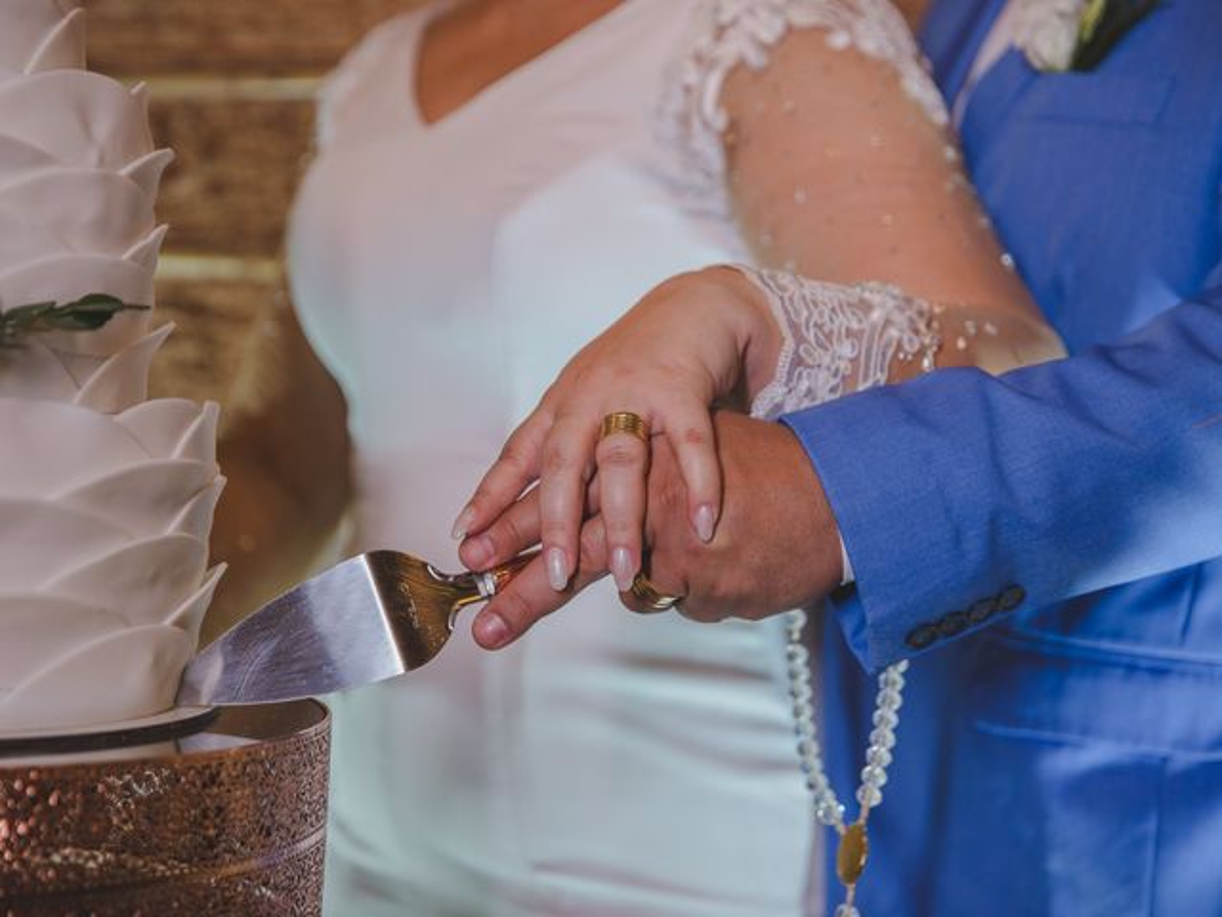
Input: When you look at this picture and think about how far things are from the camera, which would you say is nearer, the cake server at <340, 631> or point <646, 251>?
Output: The cake server at <340, 631>
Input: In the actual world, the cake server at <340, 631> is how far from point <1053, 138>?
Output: Approximately 0.61 m
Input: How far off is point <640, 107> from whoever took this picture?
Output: Approximately 1.49 m
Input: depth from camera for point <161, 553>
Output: Approximately 1.03 m
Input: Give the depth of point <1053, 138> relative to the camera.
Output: Approximately 1.43 m
